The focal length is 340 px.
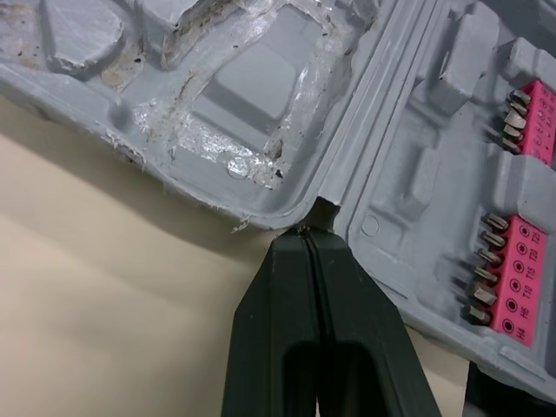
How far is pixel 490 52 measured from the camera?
15.5 cm

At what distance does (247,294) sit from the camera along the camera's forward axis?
0.075 m

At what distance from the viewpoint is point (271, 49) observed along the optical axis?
5.02 inches

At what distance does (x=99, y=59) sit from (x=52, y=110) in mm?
23

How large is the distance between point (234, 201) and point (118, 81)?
0.051 metres

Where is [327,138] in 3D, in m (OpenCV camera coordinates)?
(0.018, -0.025, 0.119)

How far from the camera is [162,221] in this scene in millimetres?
106

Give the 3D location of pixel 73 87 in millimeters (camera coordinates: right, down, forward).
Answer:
(-57, -34, 94)

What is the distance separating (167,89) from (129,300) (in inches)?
2.61

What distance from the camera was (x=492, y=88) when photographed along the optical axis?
16.1cm

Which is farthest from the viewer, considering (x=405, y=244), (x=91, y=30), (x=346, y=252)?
(x=405, y=244)

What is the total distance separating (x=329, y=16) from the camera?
14.2cm

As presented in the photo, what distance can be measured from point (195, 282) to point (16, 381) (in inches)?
1.93

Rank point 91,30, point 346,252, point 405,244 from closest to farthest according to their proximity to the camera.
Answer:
point 346,252, point 91,30, point 405,244

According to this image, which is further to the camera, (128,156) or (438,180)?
(438,180)

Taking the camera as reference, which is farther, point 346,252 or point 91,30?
point 91,30

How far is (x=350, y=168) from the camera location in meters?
0.114

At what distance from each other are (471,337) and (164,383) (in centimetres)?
9.6

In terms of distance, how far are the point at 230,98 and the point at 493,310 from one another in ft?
0.389

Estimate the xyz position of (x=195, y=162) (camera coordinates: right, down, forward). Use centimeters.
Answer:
(-2.5, -1.5, 10.6)

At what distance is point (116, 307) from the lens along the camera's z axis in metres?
0.096

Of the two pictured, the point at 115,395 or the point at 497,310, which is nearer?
the point at 115,395

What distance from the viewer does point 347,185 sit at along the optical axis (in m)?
0.111
